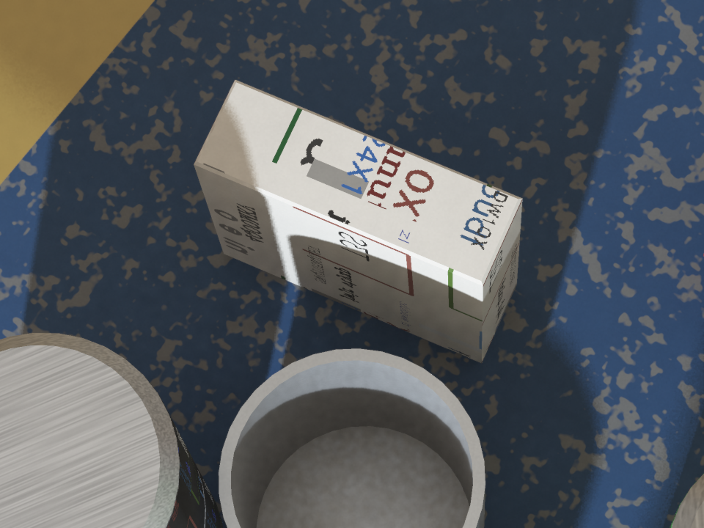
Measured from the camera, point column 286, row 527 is 0.700 metres away.
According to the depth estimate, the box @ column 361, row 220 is 0.639 metres from the camera.
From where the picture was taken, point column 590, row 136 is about 0.731 metres away.
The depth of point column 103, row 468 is 0.586 metres.
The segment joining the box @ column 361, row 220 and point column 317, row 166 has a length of 0.018 metres.
